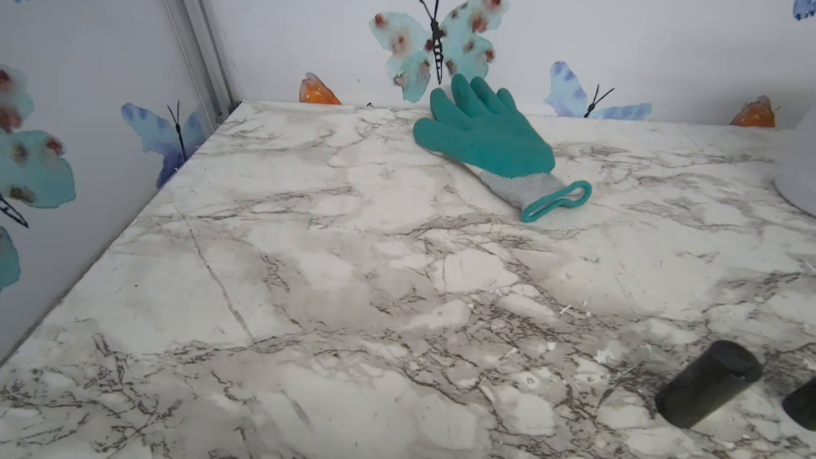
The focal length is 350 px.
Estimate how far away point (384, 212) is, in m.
0.285
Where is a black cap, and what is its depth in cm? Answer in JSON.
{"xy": [724, 369], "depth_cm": 14.5}
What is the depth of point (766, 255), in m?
0.255
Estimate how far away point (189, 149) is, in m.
0.424
